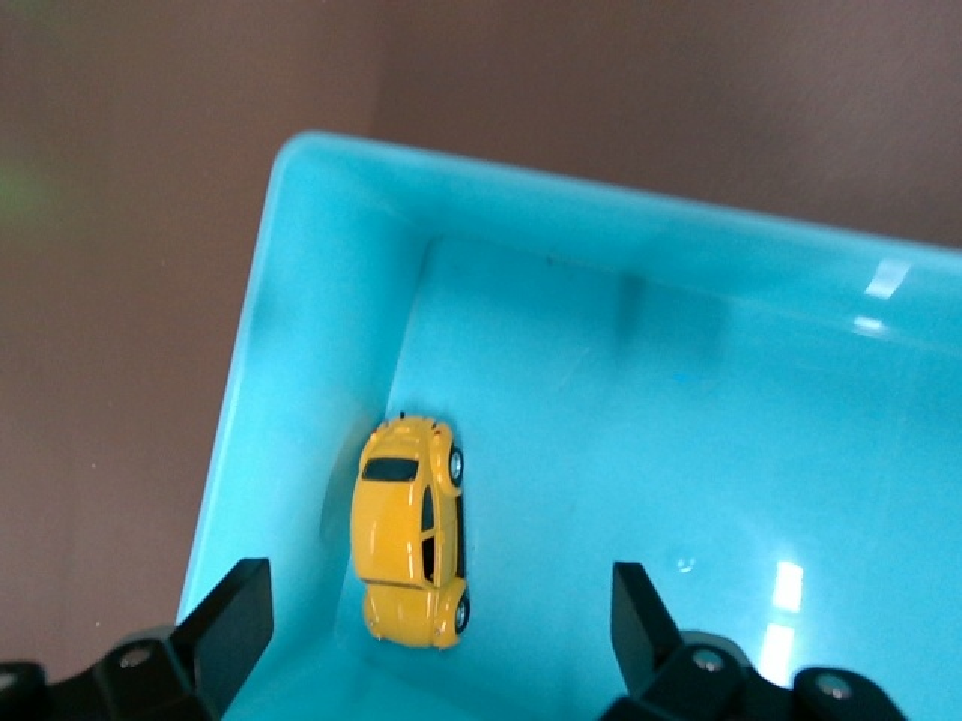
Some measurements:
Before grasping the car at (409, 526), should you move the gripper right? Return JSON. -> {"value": false}
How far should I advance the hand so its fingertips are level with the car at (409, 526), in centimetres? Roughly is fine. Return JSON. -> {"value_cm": 8}
